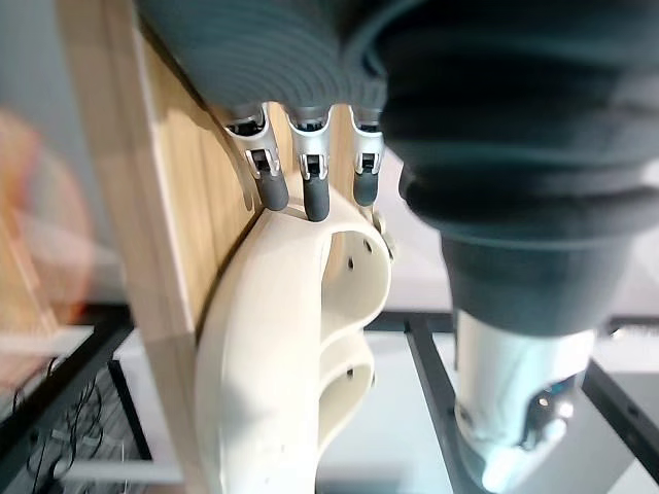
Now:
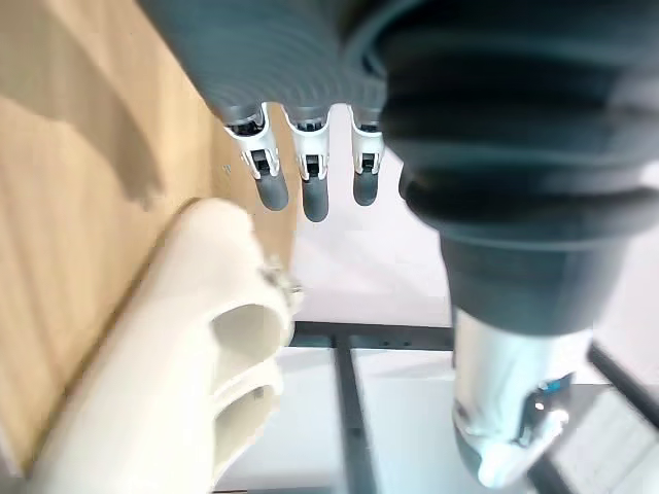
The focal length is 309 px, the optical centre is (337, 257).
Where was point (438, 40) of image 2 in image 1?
on the gripper
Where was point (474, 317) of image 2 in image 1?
on the gripper
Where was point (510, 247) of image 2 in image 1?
on the gripper
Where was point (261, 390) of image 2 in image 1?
[351, 372]
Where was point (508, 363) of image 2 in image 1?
on the gripper
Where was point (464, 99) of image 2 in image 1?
on the gripper
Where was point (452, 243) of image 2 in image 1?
on the gripper
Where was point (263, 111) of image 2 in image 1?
on the gripper
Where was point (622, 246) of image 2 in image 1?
on the gripper
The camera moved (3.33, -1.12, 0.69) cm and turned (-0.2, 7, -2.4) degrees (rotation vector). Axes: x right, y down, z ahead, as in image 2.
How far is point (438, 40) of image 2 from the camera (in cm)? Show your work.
In image 1: it moves with the camera, so can't triangulate
Depth by eye ≈ 4.7 cm
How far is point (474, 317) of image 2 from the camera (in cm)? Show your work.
In image 1: it moves with the camera, so can't triangulate
Depth by eye ≈ 6.8 cm
